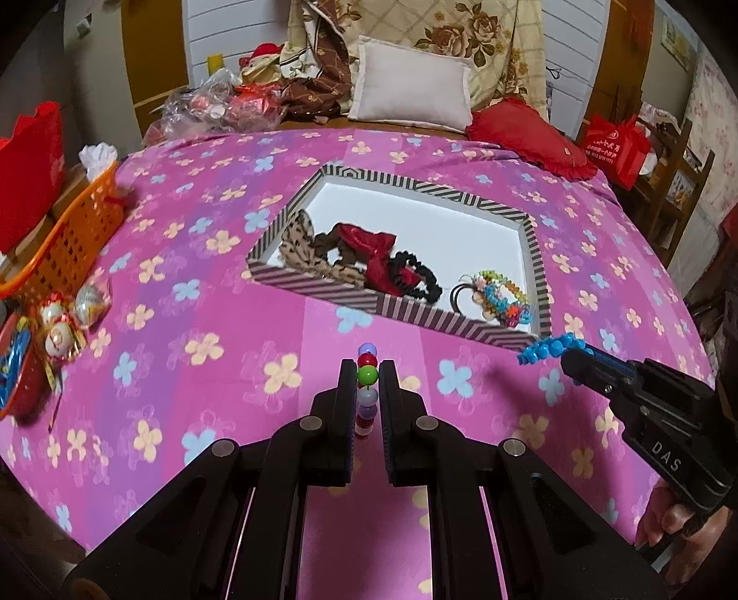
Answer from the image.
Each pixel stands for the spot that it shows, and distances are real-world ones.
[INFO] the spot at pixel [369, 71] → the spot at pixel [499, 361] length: 94.5 cm
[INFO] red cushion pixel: [531, 134]
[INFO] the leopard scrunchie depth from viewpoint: 29.1 cm
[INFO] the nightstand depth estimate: not in the image
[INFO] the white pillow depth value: 71.0 cm
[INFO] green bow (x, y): green bow not visible
